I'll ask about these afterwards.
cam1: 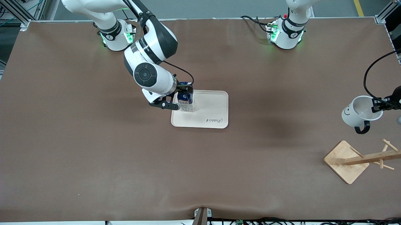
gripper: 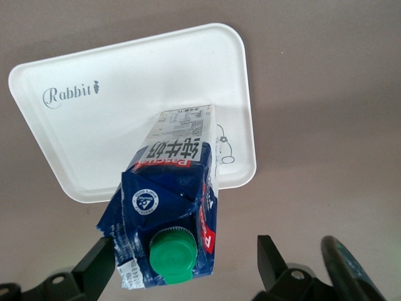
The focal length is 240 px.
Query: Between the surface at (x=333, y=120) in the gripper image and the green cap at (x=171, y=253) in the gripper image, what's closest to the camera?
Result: the green cap at (x=171, y=253) in the gripper image
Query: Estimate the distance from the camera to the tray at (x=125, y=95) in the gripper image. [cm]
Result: roughly 31.8 centimetres
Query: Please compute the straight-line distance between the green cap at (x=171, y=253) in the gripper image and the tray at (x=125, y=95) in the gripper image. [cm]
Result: roughly 23.1 centimetres
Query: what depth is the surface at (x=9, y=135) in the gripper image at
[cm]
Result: roughly 36.3 centimetres
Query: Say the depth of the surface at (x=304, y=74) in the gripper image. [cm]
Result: roughly 29.4 centimetres
